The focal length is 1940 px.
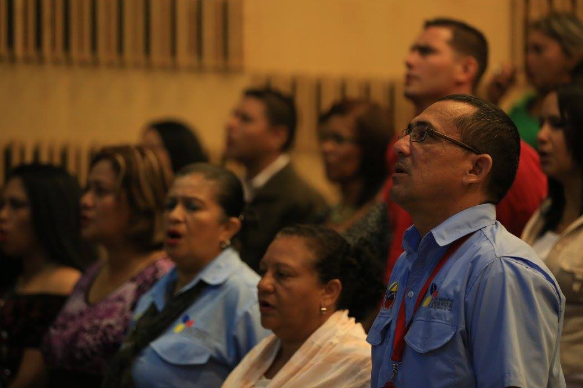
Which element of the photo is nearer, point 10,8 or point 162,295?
point 162,295

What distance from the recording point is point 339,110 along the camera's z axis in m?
9.55

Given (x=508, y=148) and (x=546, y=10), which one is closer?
(x=508, y=148)

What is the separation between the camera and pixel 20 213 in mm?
8852

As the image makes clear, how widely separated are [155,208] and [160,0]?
237 inches

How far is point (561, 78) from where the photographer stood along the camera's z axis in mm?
8758

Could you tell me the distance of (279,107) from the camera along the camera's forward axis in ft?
34.3

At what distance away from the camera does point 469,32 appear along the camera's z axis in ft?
25.1

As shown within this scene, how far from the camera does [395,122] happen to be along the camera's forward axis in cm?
1464

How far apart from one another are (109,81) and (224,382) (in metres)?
8.23

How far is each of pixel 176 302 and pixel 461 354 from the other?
9.26ft

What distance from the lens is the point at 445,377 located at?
420 centimetres

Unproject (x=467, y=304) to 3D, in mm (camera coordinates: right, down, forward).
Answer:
(388, 244, 4265)

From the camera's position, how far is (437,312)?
433 cm

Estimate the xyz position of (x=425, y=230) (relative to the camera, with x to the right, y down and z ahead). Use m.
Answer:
(0.32, 0.09, 4.69)

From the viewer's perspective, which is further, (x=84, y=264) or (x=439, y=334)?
(x=84, y=264)

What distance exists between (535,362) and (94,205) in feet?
13.9

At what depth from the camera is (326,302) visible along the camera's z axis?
5875mm

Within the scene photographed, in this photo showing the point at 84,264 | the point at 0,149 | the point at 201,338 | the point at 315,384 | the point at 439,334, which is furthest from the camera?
the point at 0,149

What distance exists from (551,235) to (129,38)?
794cm

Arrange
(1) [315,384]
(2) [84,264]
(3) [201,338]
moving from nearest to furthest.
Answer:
(1) [315,384] < (3) [201,338] < (2) [84,264]

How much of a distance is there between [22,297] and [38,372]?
19.6 inches

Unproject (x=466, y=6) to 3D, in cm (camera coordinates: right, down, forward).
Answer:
(132, -141, 1463)
